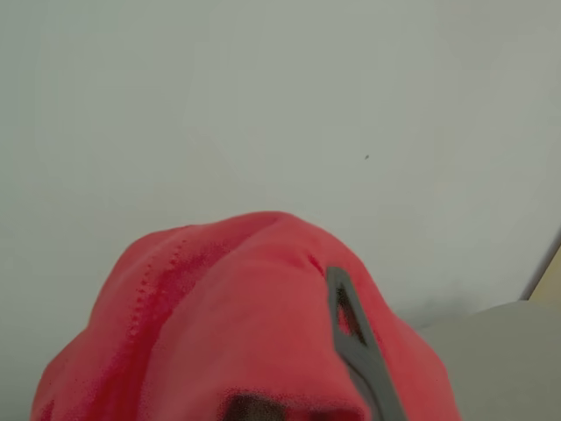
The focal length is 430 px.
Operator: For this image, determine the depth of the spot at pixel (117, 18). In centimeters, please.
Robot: 30.4 centimeters
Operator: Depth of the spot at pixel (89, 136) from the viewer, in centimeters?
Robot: 32.8 centimeters
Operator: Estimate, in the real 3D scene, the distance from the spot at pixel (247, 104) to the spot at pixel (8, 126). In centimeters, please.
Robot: 17.2 centimeters
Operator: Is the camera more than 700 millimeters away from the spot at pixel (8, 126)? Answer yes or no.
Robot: no
